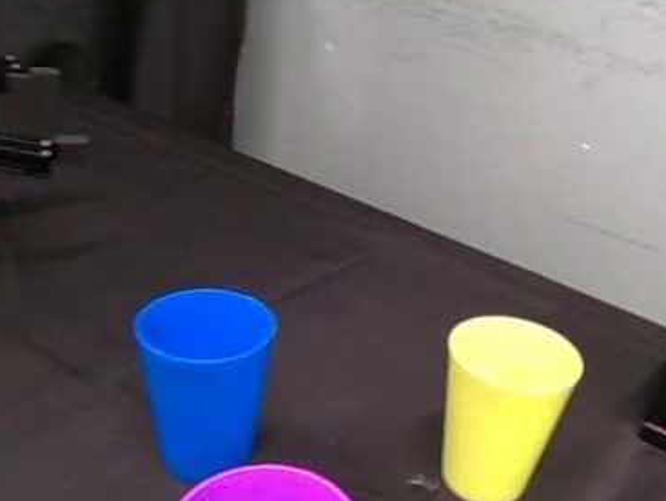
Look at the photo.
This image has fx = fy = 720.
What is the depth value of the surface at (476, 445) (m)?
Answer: 0.333
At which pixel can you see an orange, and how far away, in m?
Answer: no orange visible
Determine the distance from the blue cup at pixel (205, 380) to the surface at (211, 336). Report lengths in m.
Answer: 0.059
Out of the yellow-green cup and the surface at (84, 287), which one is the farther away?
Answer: surface at (84, 287)
